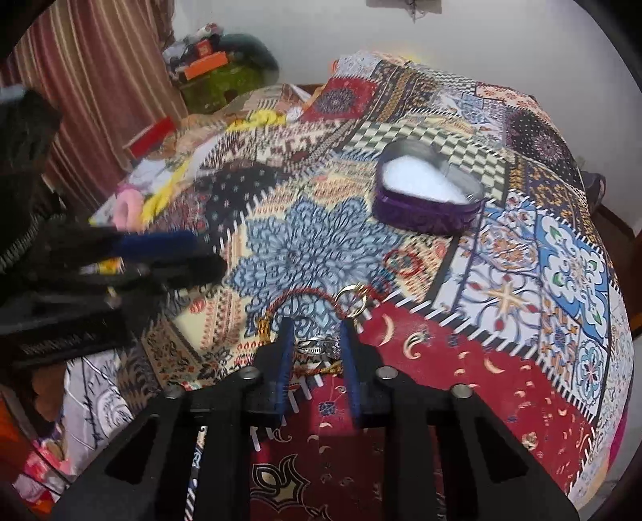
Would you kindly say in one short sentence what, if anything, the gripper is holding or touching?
The gripper appears to have a beaded loop with metal parts between its jaws.
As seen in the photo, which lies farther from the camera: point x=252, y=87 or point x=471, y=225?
point x=252, y=87
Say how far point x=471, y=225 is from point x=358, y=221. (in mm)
108 mm
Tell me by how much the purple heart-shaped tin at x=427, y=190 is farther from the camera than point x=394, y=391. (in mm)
113 mm
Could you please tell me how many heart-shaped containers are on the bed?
Just one.
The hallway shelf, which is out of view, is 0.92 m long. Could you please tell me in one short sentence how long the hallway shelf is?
The hallway shelf is 0.92 m long.
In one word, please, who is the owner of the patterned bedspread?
Unknown
